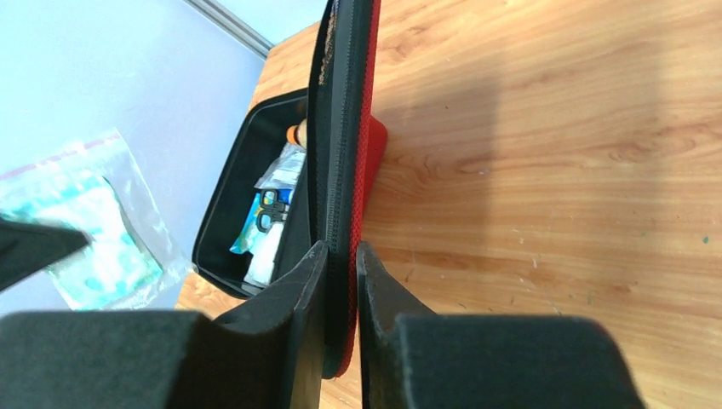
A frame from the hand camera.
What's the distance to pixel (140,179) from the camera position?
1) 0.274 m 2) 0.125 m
1

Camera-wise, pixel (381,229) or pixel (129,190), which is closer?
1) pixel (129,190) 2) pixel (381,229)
1

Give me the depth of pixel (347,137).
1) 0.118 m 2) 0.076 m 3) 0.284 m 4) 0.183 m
1

